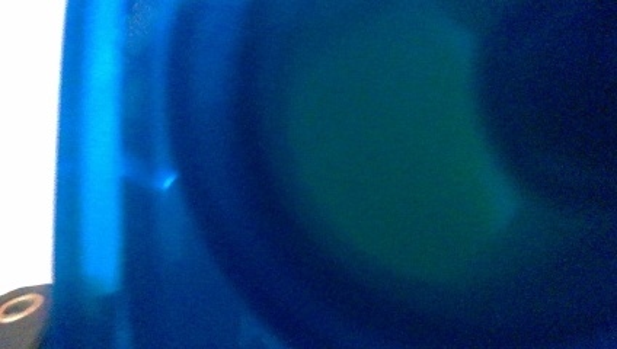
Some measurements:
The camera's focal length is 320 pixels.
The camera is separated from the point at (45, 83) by 185 mm.
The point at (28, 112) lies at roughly 185 mm from the camera.
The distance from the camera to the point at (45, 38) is 186 mm.
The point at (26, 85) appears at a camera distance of 186 mm.
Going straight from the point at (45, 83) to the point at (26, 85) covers 12 mm.
